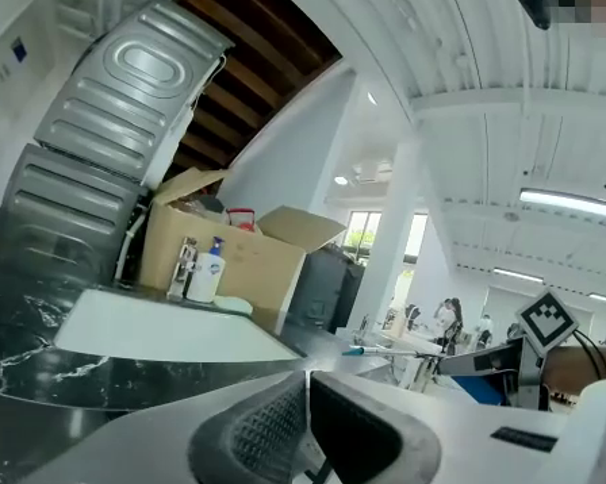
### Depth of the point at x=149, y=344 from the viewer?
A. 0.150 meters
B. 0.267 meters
B. 0.267 meters

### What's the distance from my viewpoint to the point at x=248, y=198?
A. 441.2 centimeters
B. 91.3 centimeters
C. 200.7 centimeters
C. 200.7 centimeters

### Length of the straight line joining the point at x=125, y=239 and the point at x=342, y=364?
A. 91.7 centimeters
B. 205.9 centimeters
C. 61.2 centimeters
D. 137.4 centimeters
A. 91.7 centimeters

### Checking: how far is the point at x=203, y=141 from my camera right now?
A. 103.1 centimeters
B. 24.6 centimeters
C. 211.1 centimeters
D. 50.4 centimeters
C. 211.1 centimeters

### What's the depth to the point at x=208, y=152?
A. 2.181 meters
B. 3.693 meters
A. 2.181 meters

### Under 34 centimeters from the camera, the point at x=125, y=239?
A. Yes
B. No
B. No

